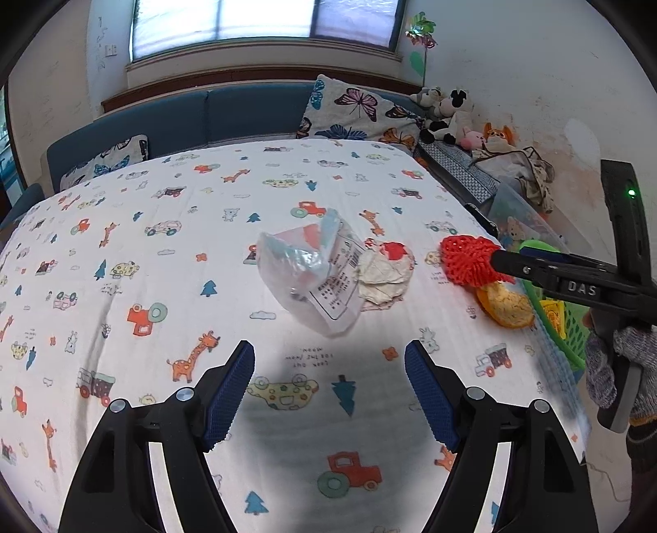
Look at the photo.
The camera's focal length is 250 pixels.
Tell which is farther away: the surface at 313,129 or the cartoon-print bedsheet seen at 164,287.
The surface at 313,129 is farther.

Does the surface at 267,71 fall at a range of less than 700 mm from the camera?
No.

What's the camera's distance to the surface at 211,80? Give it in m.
Approximately 0.948 m.

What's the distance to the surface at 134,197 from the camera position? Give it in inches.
Roughly 11.8 in.

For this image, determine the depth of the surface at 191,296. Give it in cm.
The camera is 20.8 cm from the surface at 191,296.

